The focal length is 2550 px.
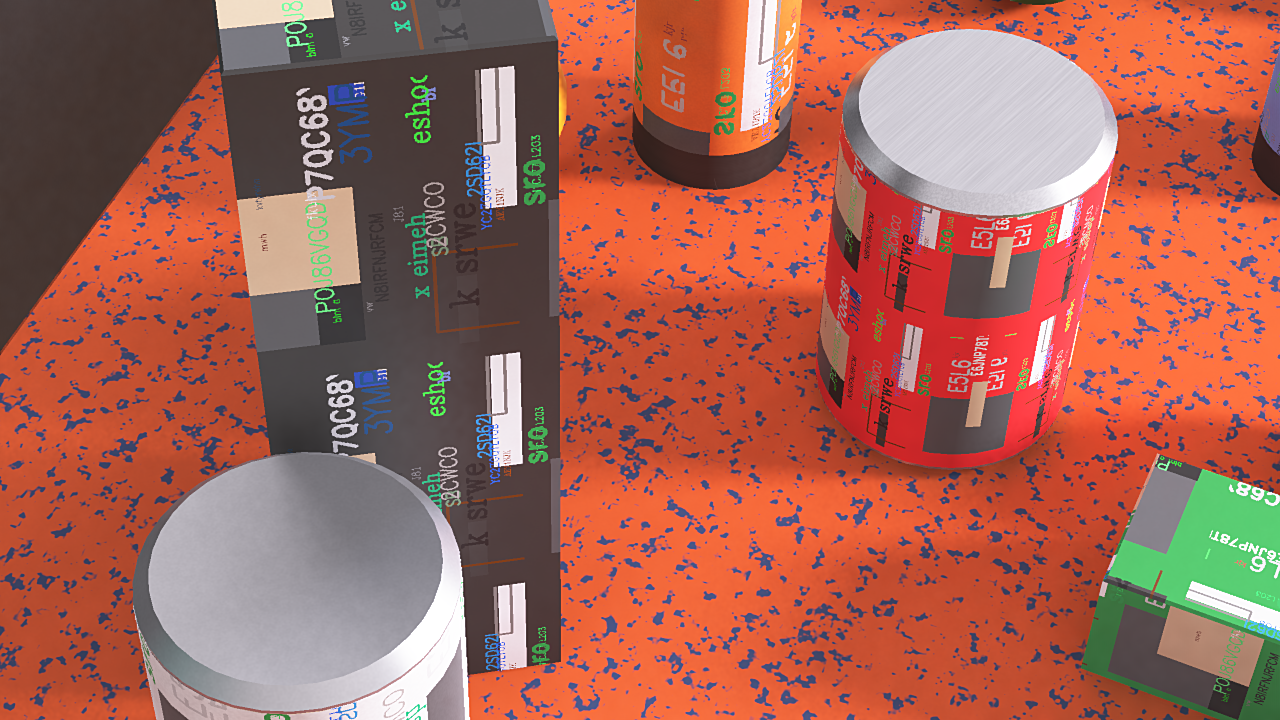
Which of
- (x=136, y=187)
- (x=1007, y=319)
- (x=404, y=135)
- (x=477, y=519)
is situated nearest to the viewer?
(x=404, y=135)

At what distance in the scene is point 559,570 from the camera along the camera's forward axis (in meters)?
0.663

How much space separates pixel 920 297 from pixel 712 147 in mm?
138

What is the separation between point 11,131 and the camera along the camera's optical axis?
1.168 meters

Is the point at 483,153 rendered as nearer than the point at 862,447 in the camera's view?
Yes

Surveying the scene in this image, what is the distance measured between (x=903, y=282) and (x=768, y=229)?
0.412ft

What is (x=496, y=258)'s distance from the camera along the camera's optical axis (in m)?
0.575

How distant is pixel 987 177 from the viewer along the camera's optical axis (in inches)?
26.23

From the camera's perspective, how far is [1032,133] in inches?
26.70

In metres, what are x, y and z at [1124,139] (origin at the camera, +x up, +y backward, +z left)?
(0.073, -0.841, -0.159)

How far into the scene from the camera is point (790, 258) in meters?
0.800

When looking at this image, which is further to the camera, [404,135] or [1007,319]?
[1007,319]

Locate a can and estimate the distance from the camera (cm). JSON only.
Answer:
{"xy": [960, 245], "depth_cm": 67.1}

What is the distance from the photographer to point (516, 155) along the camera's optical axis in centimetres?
55.3

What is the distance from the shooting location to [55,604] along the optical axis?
2.307ft

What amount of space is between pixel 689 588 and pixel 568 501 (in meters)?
0.046

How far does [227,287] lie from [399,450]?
0.619 feet

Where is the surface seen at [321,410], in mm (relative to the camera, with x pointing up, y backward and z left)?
(-12, -601, 75)
